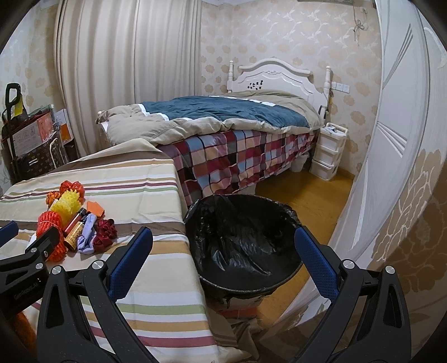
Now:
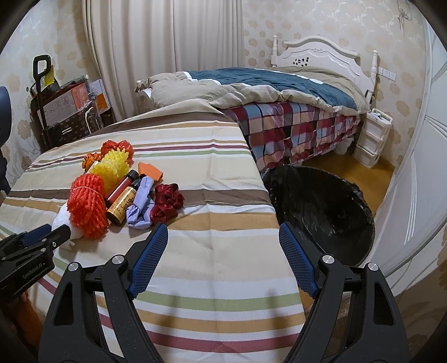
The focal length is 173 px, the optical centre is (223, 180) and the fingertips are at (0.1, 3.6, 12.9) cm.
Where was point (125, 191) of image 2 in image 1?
[76, 225]
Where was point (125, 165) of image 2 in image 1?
[77, 203]
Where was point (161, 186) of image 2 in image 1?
[101, 221]
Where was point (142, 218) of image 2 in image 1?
[88, 246]
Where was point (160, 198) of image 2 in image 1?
[100, 230]
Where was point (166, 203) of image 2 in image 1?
[104, 234]
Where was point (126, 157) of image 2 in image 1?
[78, 196]
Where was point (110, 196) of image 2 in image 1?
[66, 229]
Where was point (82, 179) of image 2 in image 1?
[45, 215]
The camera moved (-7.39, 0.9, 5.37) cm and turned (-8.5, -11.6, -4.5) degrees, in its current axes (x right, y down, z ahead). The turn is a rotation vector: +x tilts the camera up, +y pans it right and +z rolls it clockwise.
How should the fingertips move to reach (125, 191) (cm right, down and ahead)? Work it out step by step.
Same point in image 1: (76, 225)
Lens distortion: too large to triangulate
Estimated depth ≈ 20.1 cm
Right of the camera ≈ -13.1 cm
Down from the camera ≈ 1.5 cm
From the fingertips = (right, down, depth) − fingertips = (-13.1, 1.5, 20.1) − (0.1, 3.6, 12.9) = (-13.2, -2.1, 7.2) cm
If I closed now, would that point be between the fingertips? no
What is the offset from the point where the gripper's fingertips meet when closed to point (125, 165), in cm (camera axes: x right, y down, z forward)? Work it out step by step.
Same point in image 1: (77, 203)
Lens distortion: too large to triangulate
Estimated depth ≈ 24.4 cm
Right of the camera ≈ -15.8 cm
Down from the camera ≈ -2.4 cm
From the fingertips = (right, down, depth) − fingertips = (-15.8, -2.4, 24.4) − (0.1, 3.6, 12.9) = (-15.9, -6.0, 11.5) cm
If I closed now, would that point be between the fingertips? no
